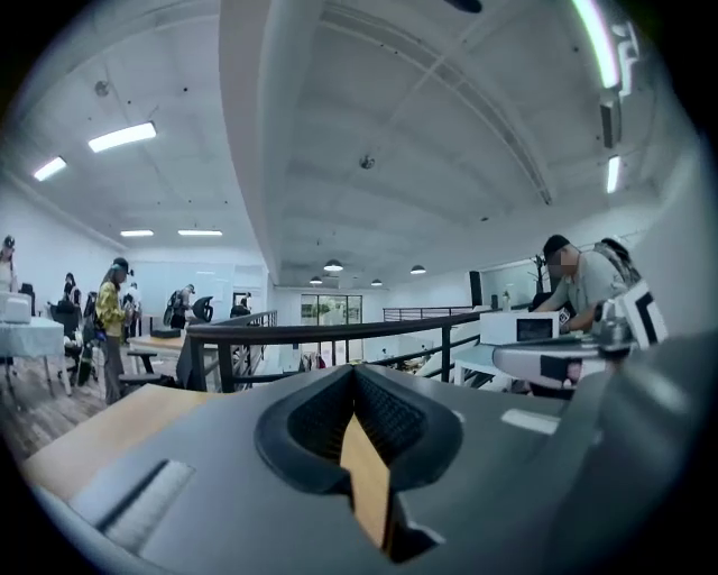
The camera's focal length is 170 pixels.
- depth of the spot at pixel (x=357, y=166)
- The camera is 279.0 centimetres from the spot at pixel (x=357, y=166).
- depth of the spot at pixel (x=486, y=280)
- The camera is 532.1 centimetres from the spot at pixel (x=486, y=280).
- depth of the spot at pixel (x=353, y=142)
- The camera is 224.5 centimetres from the spot at pixel (x=353, y=142).
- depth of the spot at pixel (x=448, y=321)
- The camera is 117.7 centimetres from the spot at pixel (x=448, y=321).
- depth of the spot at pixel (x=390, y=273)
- The camera is 797.3 centimetres from the spot at pixel (x=390, y=273).
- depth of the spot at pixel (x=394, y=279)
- The camera is 802.5 centimetres from the spot at pixel (x=394, y=279).
